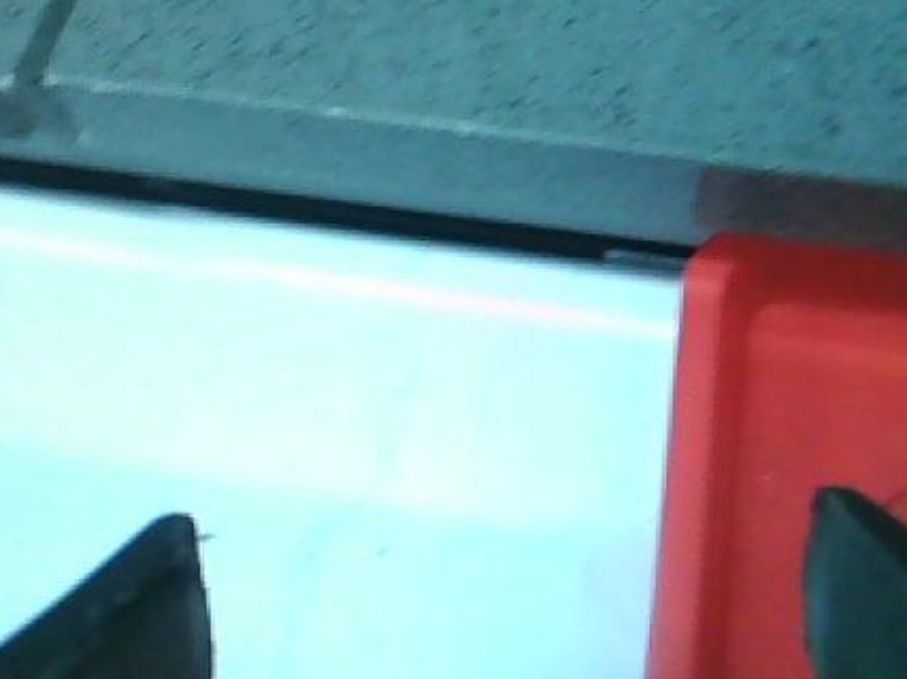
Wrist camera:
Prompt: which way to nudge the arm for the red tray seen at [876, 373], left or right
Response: right

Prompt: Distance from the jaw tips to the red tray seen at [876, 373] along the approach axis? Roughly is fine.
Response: about 9 in

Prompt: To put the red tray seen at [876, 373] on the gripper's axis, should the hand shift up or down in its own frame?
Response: down

